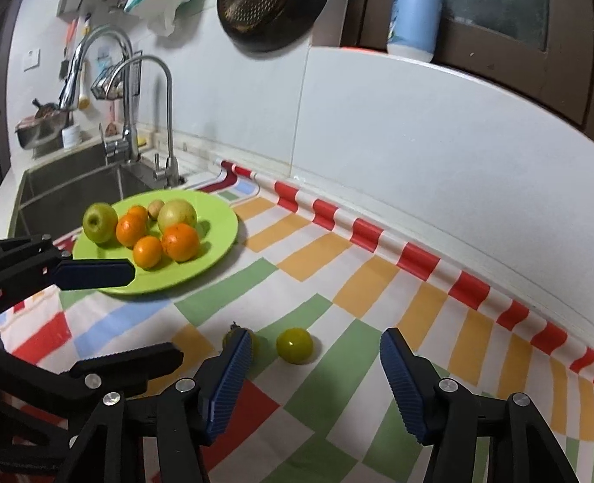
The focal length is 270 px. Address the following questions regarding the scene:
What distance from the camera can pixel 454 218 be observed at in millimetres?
274

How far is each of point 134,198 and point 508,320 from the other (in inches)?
21.36

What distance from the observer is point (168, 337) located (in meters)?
0.201

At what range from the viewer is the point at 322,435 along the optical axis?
0.490 feet

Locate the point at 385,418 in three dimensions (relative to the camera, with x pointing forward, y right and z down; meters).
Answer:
(0.161, 0.065, 0.133)

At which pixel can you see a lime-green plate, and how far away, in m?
[221, 226], 0.325 m

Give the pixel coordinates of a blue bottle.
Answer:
(414, 9)

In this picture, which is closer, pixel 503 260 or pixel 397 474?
pixel 397 474

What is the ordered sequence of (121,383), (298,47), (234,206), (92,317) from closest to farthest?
(121,383) < (92,317) < (298,47) < (234,206)

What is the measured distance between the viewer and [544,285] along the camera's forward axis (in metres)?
0.214

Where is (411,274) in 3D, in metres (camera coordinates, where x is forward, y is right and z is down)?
(0.309, 0.142, 0.040)

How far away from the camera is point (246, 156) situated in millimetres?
459

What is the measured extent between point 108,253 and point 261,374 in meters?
0.237

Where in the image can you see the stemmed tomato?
(254,344)

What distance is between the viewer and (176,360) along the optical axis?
0.356 feet

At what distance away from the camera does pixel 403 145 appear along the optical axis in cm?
28.3

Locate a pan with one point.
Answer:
(268, 1)

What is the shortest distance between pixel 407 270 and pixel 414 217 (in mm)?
66

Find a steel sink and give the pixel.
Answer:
(73, 188)

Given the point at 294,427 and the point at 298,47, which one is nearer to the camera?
the point at 294,427

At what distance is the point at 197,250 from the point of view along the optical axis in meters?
0.271
